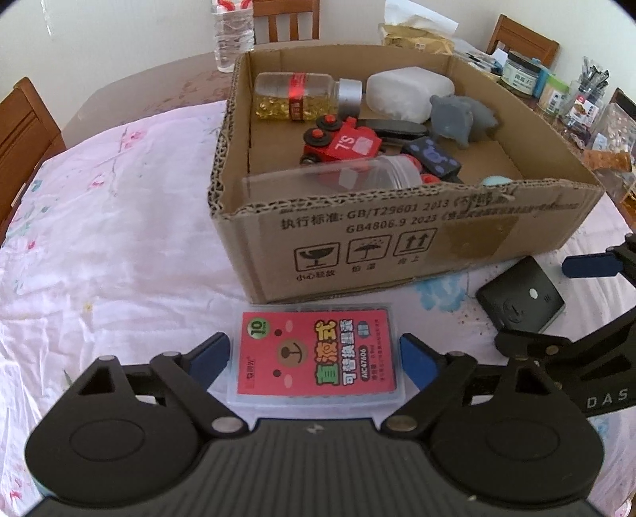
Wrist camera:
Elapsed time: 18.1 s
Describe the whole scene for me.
An open cardboard box full of toys and containers sits on a table covered with a white, flower-patterned cloth. A flat red pack in a clear case and a dark rectangular object lie near it, with black gripper parts at the front. Wooden chairs, a tissue pack and various jars can be seen behind and to the side.

Guess how far pixel [112, 363] is from the lens. Use inches. Roughly is fine.
3

pixel [221, 196] or the point at [301, 95] nearer to camera
pixel [221, 196]

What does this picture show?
It shows black gripper parts reaching over a cloth-covered table that holds a cardboard box of mixed items and a flat red pack in a clear case.

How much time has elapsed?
The elapsed time is 18.1 s.

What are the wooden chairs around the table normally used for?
They are used for sitting on.

Would the cardboard box at [397, 247] be farther from the viewpoint than the pink floral cloth at [119, 222]? Return a boolean.
false

How far away from the viewer does the point at [341, 144] sit in inches? Roughly is fine.
7

